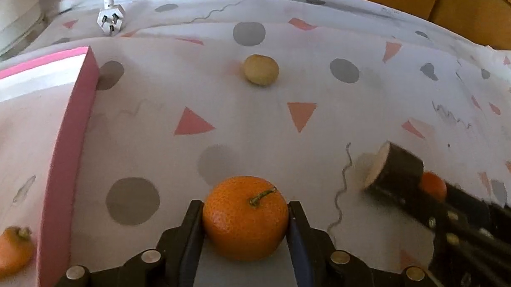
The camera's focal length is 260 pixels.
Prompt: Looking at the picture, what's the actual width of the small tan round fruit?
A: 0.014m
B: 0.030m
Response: B

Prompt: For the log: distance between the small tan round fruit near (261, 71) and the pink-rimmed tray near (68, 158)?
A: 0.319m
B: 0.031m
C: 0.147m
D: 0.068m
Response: C

